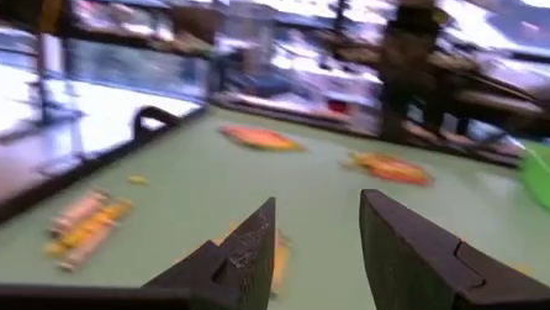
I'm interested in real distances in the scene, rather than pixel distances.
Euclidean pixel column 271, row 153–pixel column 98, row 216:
0.3 m
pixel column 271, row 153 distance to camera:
0.6 m
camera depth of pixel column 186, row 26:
2.3 m
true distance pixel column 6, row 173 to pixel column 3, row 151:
0.3 m
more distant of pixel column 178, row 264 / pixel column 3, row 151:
pixel column 3, row 151
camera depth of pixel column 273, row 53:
3.3 m
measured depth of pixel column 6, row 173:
2.2 m
